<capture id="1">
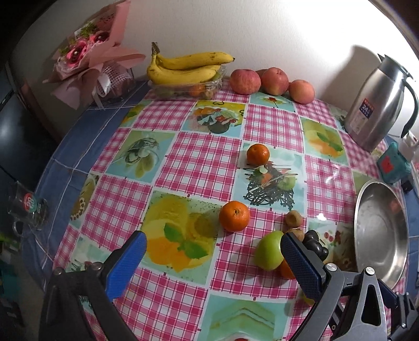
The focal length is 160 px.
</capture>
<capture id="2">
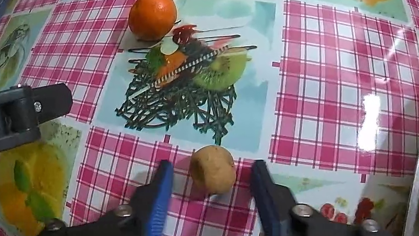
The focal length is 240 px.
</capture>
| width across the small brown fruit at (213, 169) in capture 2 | 24 millimetres |
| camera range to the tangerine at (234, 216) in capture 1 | 191 millimetres |
